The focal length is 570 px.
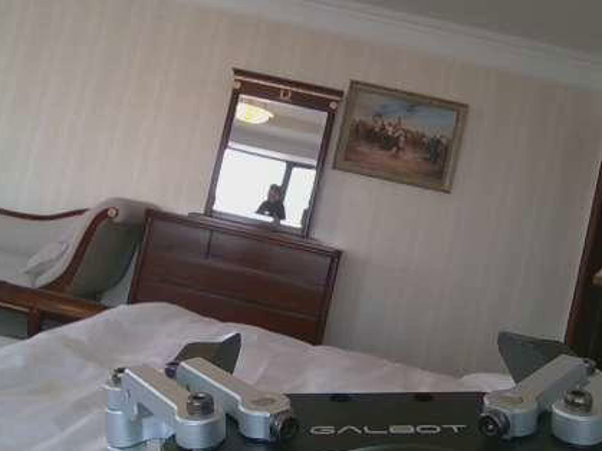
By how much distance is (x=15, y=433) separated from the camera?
77.0 cm

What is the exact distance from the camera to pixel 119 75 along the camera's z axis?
3666mm

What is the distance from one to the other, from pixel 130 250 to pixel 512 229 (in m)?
2.31

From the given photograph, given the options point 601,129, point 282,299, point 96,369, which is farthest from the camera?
point 601,129

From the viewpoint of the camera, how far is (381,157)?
3558mm

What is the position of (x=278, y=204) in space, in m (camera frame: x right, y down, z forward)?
(-0.140, -0.132, 3.579)

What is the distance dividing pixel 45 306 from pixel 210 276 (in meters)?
1.41

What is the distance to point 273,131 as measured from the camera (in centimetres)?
357.9

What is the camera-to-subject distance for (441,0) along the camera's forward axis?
3228mm

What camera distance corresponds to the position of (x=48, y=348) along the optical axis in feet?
3.57

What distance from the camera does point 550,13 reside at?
120.05 inches

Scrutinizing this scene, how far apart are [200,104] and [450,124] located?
159.0 centimetres

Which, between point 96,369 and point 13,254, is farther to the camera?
point 13,254

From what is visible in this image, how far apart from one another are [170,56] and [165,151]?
60.8 cm

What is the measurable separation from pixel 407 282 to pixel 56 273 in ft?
6.54

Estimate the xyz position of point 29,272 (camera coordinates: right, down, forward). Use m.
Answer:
(-1.404, 0.241, 3.042)

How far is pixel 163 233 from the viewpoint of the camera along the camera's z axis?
3.21 m

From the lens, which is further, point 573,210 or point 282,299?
point 573,210

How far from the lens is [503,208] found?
3.50m

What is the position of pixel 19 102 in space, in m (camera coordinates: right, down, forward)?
(-1.779, -0.781, 3.694)

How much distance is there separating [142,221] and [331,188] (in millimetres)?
1144

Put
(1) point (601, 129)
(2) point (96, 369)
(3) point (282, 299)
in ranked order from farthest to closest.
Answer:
(1) point (601, 129) → (3) point (282, 299) → (2) point (96, 369)
